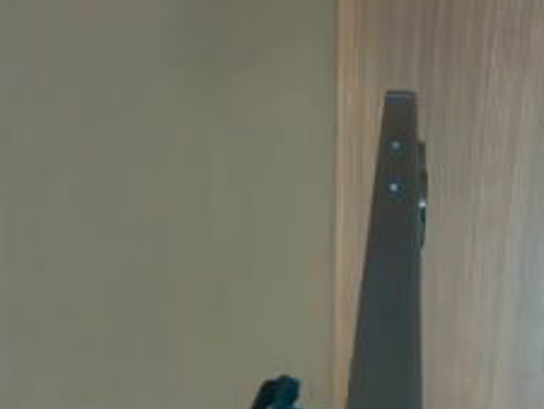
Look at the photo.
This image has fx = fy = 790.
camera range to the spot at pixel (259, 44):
547 millimetres
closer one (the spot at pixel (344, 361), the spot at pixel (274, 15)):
The spot at pixel (274, 15)
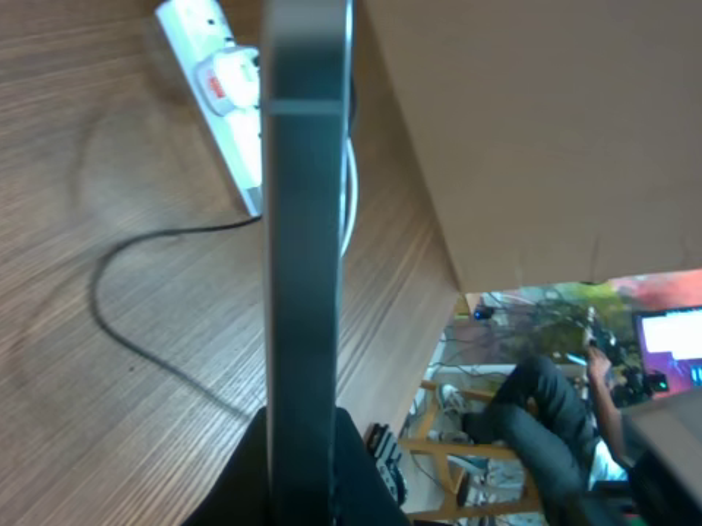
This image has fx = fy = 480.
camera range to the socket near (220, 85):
383 millimetres
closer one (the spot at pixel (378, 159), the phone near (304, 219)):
The phone near (304, 219)
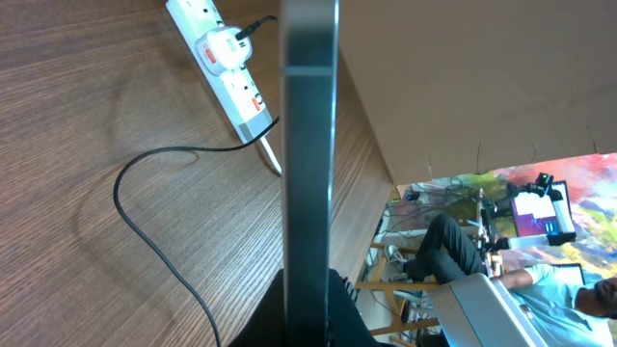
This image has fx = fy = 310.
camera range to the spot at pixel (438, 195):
2398 millimetres
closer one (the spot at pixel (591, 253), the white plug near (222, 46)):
The white plug near (222, 46)
